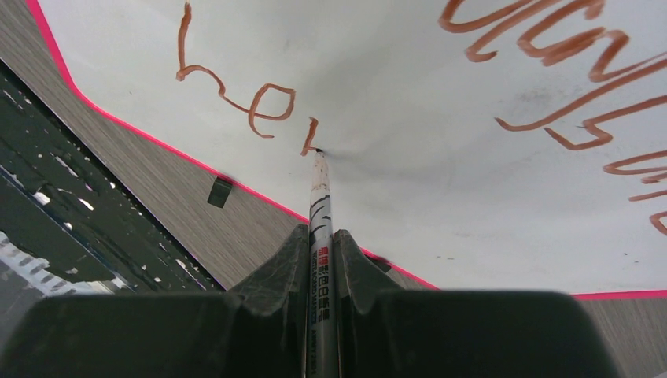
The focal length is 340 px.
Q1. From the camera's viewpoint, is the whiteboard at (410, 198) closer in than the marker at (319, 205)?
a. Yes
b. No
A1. b. No

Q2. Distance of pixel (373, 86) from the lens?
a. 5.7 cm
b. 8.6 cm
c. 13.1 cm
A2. c. 13.1 cm

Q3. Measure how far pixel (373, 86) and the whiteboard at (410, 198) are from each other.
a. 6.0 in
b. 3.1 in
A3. b. 3.1 in

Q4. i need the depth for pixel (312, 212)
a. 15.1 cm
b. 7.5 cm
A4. a. 15.1 cm

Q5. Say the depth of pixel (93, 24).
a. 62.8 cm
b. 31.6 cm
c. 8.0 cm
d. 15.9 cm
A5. d. 15.9 cm

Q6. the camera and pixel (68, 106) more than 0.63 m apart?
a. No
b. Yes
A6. a. No

